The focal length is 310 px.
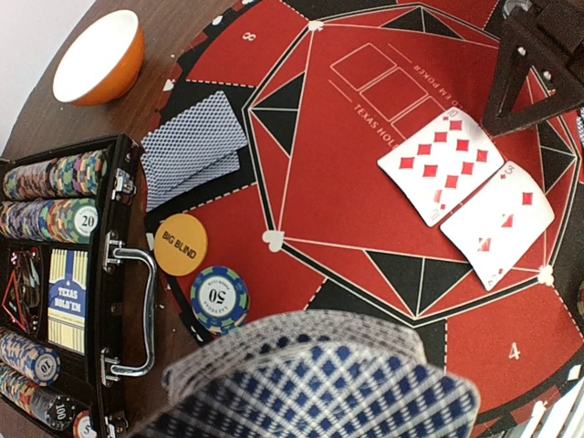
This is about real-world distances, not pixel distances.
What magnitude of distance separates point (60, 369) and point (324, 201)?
12.10 inches

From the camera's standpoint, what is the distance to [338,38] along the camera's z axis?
239 mm

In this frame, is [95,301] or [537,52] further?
[95,301]

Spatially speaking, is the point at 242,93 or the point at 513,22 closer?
the point at 513,22

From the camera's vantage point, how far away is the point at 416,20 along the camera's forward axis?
0.759 feet

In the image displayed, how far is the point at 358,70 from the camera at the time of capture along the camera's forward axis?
0.230m

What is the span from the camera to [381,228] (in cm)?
20.5

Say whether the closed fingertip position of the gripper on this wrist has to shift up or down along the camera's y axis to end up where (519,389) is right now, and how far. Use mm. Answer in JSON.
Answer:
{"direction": "down", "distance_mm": 67}

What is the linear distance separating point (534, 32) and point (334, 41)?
0.170 meters

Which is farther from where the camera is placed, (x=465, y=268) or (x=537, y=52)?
(x=465, y=268)

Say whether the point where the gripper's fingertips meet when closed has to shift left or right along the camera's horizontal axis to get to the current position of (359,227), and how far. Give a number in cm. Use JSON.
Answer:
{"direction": "right", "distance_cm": 4.0}

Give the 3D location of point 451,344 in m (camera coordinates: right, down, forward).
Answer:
(0.103, 0.080, 0.182)

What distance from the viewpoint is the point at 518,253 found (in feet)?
0.598

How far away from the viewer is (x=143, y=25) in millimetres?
296

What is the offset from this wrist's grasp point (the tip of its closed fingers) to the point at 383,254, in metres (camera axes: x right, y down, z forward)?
(0.055, -0.035, 0.108)

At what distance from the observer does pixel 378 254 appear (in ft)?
0.663

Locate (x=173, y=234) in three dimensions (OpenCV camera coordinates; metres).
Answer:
(-0.099, 0.005, 0.225)

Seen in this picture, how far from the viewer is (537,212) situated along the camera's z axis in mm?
181

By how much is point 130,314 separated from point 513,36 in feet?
1.135

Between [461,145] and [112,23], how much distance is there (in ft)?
1.164

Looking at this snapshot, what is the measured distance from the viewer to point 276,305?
0.207 m

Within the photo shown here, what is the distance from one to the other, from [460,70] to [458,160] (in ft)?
0.295

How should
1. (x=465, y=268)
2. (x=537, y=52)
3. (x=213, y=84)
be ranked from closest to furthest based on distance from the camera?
(x=537, y=52) < (x=465, y=268) < (x=213, y=84)

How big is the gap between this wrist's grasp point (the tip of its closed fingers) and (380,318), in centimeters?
11.4

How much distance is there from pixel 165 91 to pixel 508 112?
0.980ft

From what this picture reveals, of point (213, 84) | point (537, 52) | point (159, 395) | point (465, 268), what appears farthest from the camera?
point (213, 84)

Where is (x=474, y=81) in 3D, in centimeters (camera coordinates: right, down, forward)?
(14.8, -12.4, 21.2)
